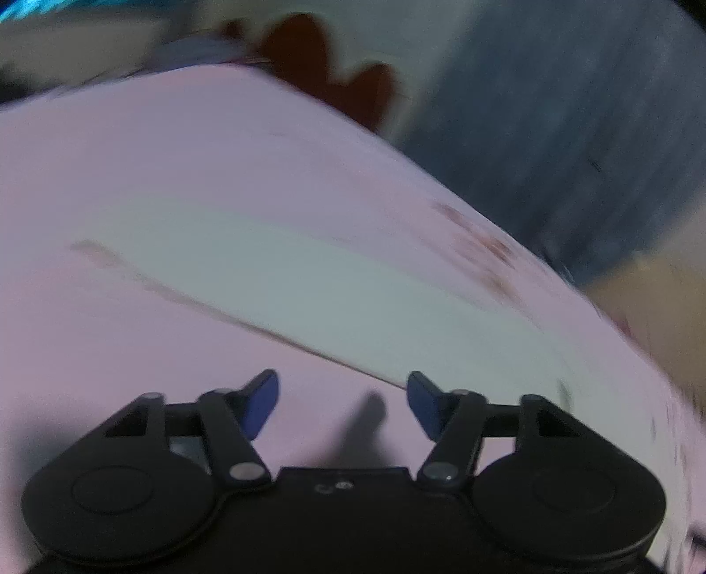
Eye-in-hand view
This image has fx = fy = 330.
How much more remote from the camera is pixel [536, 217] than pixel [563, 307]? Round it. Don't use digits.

ninety-six centimetres

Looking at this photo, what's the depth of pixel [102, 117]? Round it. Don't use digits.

twenty-four centimetres

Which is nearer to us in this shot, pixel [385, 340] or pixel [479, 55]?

pixel [385, 340]

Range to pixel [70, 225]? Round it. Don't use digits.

sixteen centimetres

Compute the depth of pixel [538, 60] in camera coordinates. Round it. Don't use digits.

ninety-nine centimetres

